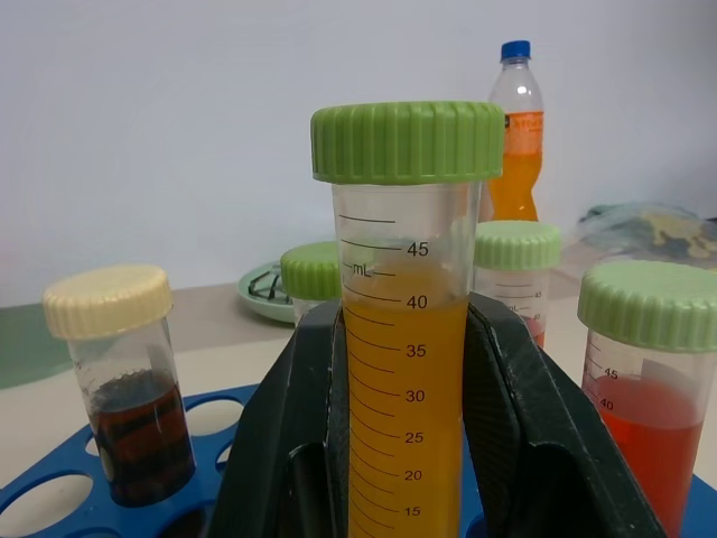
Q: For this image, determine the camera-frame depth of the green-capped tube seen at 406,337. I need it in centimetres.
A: approx. 8.2 cm
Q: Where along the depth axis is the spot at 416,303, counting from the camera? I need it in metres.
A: approx. 0.080 m
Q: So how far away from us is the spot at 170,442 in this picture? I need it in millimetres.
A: approx. 152 mm
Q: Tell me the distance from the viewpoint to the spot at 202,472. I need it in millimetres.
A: approx. 165 mm
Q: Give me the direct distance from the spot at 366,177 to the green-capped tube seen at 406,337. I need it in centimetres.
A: approx. 3.0 cm
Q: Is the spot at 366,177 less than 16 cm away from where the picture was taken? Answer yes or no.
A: yes
